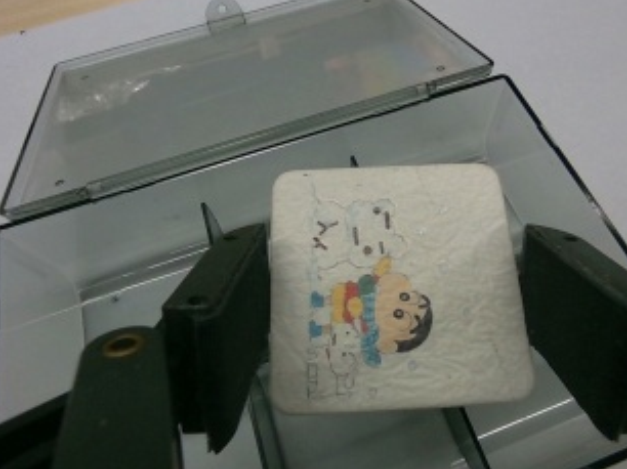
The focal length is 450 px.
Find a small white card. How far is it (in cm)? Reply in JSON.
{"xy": [398, 334], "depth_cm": 8.6}
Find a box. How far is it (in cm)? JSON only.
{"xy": [330, 80], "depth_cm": 22.1}
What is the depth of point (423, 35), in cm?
21.9
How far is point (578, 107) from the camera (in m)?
0.220
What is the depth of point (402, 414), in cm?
15.3
